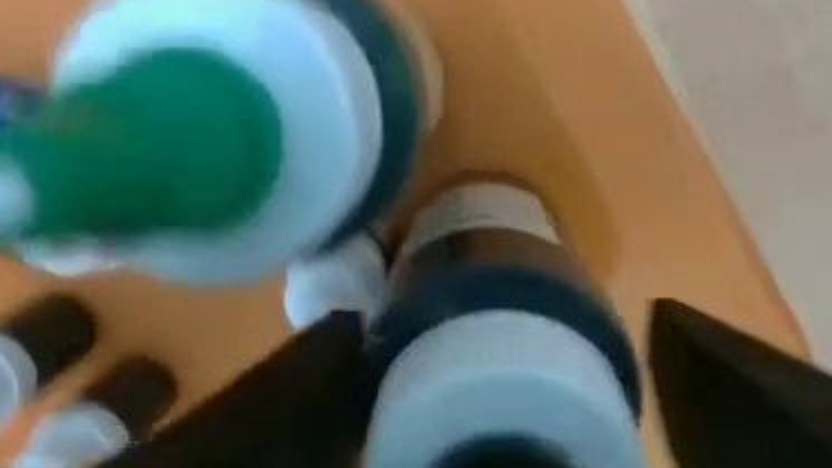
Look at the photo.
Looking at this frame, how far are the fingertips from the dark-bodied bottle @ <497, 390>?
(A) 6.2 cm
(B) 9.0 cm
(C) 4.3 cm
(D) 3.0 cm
(C) 4.3 cm
